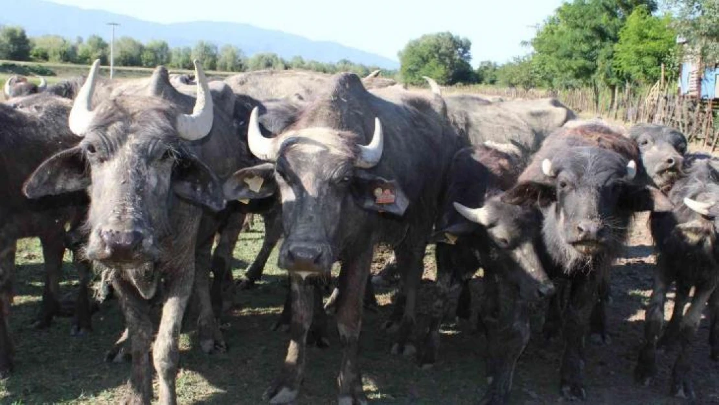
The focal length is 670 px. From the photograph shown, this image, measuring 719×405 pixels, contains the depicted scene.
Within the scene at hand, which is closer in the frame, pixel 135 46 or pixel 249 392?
pixel 249 392

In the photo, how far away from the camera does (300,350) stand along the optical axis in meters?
5.46

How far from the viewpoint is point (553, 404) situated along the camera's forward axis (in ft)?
18.9

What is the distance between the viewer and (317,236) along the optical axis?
15.6 ft

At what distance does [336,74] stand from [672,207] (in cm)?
330

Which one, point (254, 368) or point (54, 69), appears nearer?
point (254, 368)

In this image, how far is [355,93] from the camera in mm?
6324

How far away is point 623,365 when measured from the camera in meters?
6.79

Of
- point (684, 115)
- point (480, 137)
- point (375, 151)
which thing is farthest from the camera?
point (684, 115)

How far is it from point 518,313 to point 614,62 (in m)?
46.8

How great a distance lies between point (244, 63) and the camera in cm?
6128

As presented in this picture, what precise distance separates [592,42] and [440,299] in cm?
4984

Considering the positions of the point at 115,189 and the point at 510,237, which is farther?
the point at 510,237

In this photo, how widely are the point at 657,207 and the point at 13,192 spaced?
5.64m

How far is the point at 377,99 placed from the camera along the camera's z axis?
7.00m

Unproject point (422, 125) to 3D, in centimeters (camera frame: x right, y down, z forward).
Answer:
(70, -86, 747)

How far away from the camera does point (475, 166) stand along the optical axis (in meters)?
6.66

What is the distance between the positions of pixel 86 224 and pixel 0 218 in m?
1.61

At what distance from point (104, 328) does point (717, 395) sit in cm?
597

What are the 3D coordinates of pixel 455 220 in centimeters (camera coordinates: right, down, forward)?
(89, 17, 621)

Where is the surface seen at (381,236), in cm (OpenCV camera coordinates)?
(20, 31, 613)

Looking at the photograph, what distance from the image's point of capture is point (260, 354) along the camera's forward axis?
6.43 metres

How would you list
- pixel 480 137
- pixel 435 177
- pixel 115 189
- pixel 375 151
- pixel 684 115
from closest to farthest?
pixel 115 189 < pixel 375 151 < pixel 435 177 < pixel 480 137 < pixel 684 115
